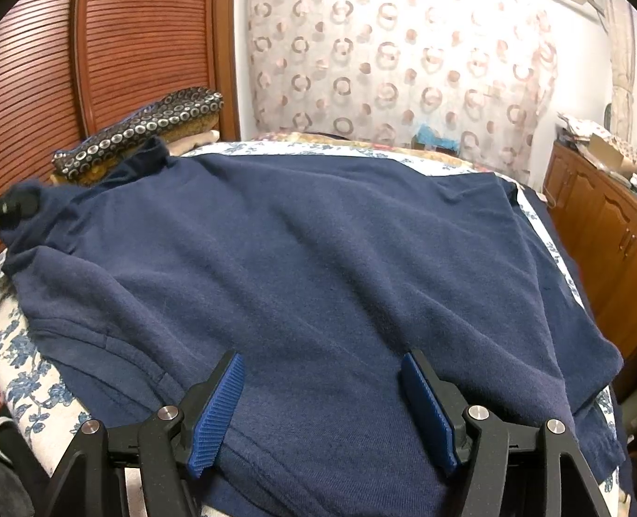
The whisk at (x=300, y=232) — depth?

I can't answer that: there isn't a whisk in the photo.

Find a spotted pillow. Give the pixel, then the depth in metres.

(x=144, y=126), 0.335 m

